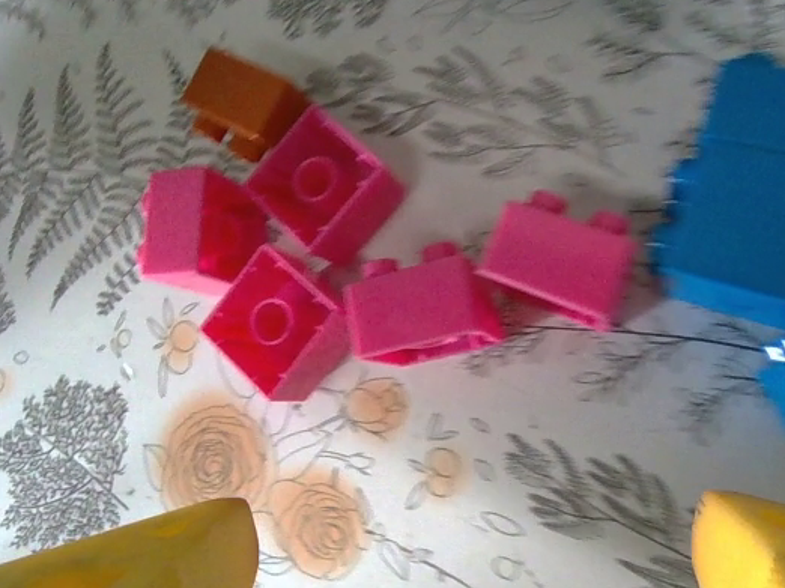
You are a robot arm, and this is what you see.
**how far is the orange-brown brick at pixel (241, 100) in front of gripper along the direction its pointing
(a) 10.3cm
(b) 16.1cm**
a

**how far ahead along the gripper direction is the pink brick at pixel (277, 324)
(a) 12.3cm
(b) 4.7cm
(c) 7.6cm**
c

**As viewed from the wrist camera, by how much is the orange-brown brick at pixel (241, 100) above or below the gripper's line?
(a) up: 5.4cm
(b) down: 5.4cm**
a

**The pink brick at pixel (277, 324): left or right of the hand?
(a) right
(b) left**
b

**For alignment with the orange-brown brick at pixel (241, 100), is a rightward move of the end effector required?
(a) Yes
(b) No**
b

